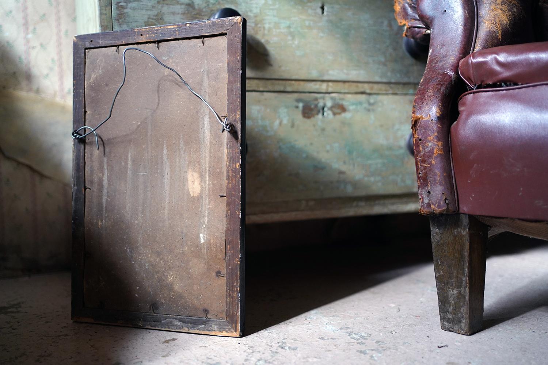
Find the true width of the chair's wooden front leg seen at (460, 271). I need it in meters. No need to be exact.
0.07 meters
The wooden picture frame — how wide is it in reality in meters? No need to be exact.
0.25 meters
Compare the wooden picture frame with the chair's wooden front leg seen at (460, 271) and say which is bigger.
the wooden picture frame
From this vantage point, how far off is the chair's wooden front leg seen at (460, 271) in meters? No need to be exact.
0.95 meters
